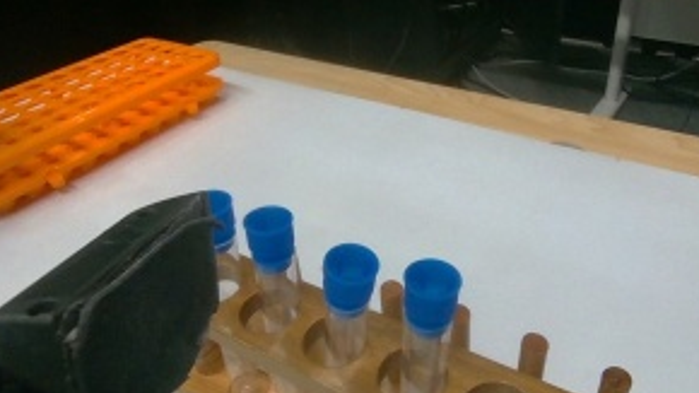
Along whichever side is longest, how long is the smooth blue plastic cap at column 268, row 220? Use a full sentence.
The physical length of the smooth blue plastic cap at column 268, row 220 comes to roughly 22 mm.
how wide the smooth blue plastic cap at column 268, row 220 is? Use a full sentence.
A grasp on the smooth blue plastic cap at column 268, row 220 requires a jaw opening of about 14 mm.
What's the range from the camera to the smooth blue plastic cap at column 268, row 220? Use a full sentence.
The range from the camera to the smooth blue plastic cap at column 268, row 220 is 177 mm.
